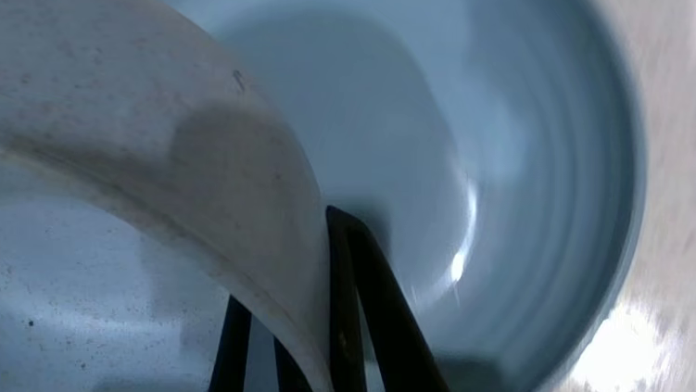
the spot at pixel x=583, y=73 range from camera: 21 centimeters
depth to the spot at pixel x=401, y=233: 22 centimeters
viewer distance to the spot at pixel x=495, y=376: 20 centimeters
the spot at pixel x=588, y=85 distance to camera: 20 centimeters
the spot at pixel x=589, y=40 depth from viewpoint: 20 centimeters
